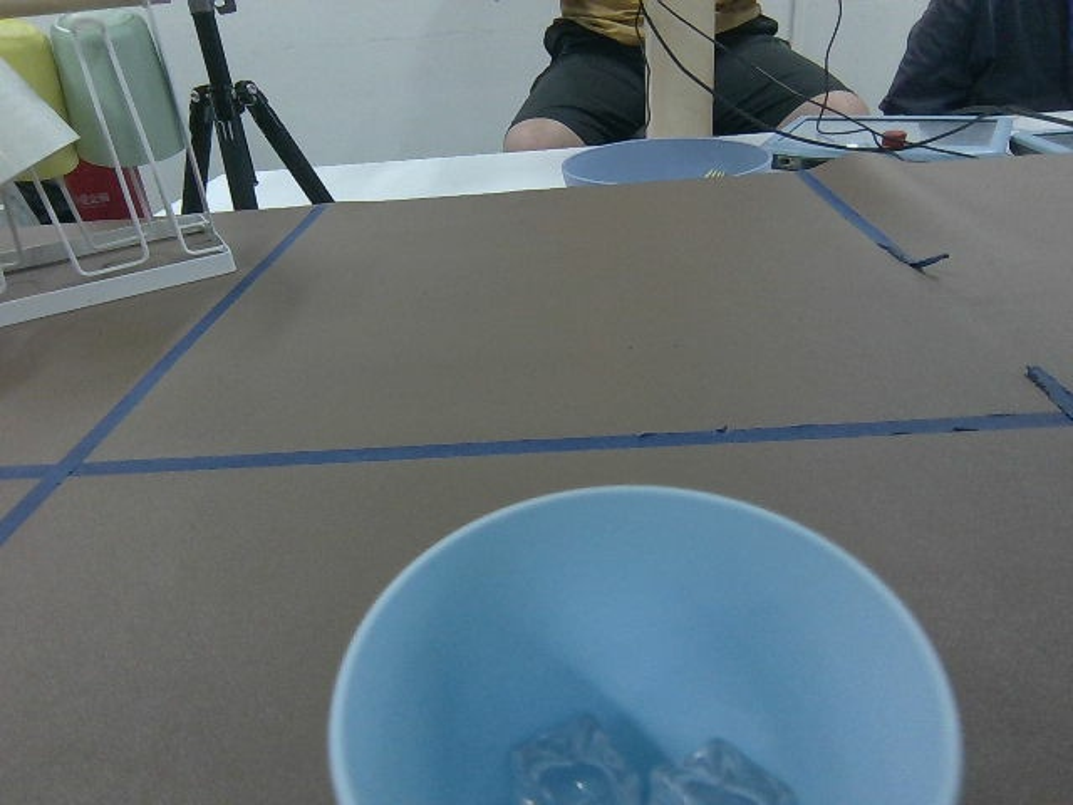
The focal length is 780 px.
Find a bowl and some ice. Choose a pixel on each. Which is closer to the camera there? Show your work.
Bowl: at (676, 158), depth ≈ 82.0 cm
Ice: at (572, 763), depth ≈ 18.1 cm
Depths: 18.1 < 82.0
Closer to the camera: ice
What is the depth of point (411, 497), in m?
0.29
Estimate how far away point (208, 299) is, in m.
0.49
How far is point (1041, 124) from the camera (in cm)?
107.9
